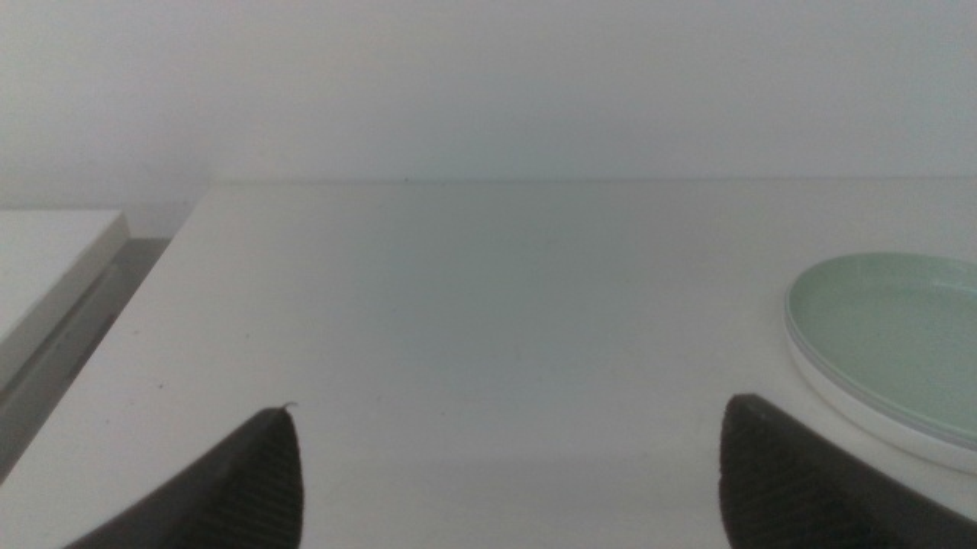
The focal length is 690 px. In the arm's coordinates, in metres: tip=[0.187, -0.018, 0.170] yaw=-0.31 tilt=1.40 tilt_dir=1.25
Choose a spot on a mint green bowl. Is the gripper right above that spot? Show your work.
Mint green bowl: at (880, 305)
Spot straight below the gripper: below the image
Error right in the image: about 0.253 m
Error up in the image: about 0.278 m
Image right, in the arm's axes = (cos(yaw), sin(yaw)) = (cos(-0.31), sin(-0.31)) = (0.952, -0.305)
Image up, in the arm's axes = (-sin(yaw), cos(yaw)) = (0.305, 0.952)
Move = error right * image right + error up * image up = 0.253 * (0.952, -0.305) + 0.278 * (0.305, 0.952) = (0.326, 0.187) m
Target = tip + move = (0.187, -0.018) + (0.326, 0.187) = (0.513, 0.169) m
Length of the move = sqrt(0.326^2 + 0.187^2) = 0.376 m
Lined up (within 0.02 m)? 0.376 >= 0.02, so no
